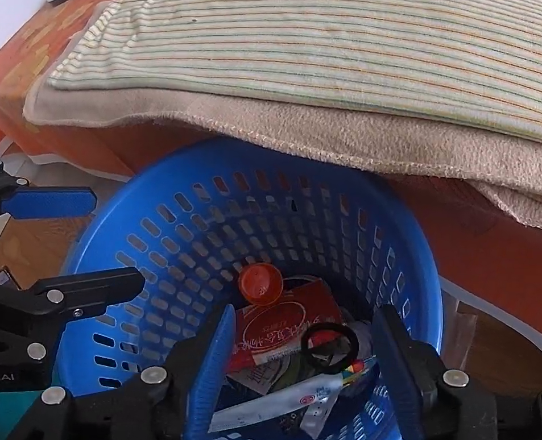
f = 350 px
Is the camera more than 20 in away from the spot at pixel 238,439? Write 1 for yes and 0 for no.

0

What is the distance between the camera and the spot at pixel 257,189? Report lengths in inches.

Measured from the camera, the spot at pixel 257,189 is 11.3 in away.

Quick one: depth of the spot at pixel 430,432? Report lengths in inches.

The depth of the spot at pixel 430,432 is 2.3 in.

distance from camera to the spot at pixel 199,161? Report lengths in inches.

The camera is separated from the spot at pixel 199,161 by 10.2 in.

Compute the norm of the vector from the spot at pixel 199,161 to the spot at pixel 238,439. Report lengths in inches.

The Euclidean distance from the spot at pixel 199,161 to the spot at pixel 238,439 measures 10.4 in.

